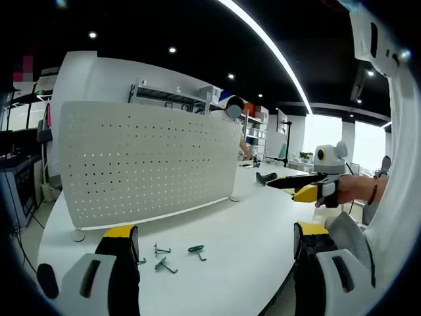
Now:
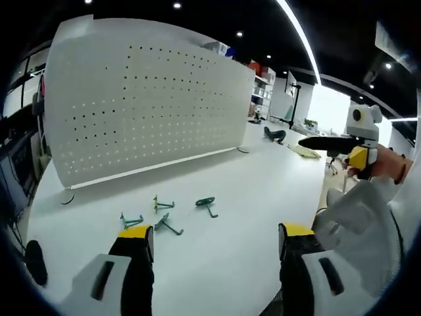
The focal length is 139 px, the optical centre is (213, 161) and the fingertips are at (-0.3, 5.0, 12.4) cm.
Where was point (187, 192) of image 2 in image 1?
[181, 241]
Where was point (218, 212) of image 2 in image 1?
[207, 256]
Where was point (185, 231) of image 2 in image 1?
[179, 271]
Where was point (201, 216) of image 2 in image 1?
[193, 260]
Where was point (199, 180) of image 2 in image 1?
[192, 230]
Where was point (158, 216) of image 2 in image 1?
[158, 259]
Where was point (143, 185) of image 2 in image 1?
[145, 232]
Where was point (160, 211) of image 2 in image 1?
[159, 255]
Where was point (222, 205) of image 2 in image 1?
[212, 250]
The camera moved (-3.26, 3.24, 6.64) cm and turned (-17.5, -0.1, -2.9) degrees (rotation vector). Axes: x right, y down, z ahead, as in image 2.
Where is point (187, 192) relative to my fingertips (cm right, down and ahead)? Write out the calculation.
In image 1: (181, 241)
Lens distortion: too large to triangulate
Depth ≈ 32.4 cm
Right of the camera ≈ -6.4 cm
Down from the camera ≈ 7.5 cm
From the fingertips = (right, down, depth) - fingertips = (-6.4, 7.5, 32.4) - (-0.3, 5.0, 12.4) = (-6.1, 2.5, 20.0) cm
Between the fingers? no
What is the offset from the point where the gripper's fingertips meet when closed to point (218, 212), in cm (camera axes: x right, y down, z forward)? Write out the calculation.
In image 1: (207, 256)
Lens distortion: too large to triangulate
Depth ≈ 28.2 cm
Right of the camera ≈ 0.9 cm
Down from the camera ≈ 10.8 cm
From the fingertips = (right, down, depth) - fingertips = (0.9, 10.8, 28.2) - (-0.3, 5.0, 12.4) = (1.2, 5.8, 15.8) cm
Between the fingers? no
